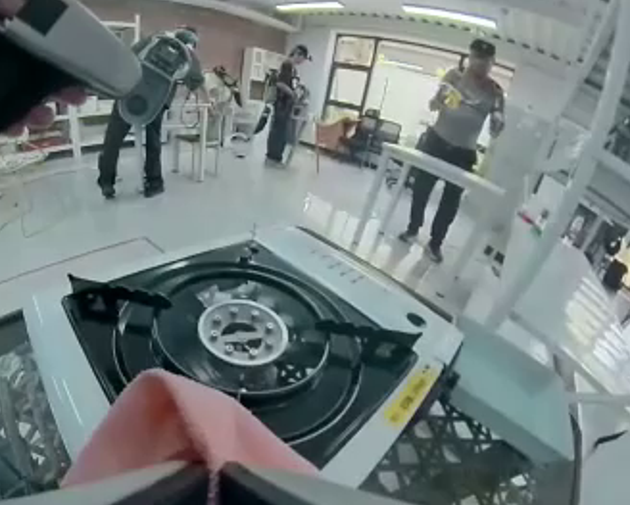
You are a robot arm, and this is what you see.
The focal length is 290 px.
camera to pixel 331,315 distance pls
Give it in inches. 9.9 inches.
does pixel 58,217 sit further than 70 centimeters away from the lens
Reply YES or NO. YES.
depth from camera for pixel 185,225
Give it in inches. 76.8 inches.
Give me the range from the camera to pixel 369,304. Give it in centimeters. 28.2 centimeters.
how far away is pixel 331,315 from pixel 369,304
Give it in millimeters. 50 millimeters.
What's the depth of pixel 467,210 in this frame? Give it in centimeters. 409.1 centimeters.
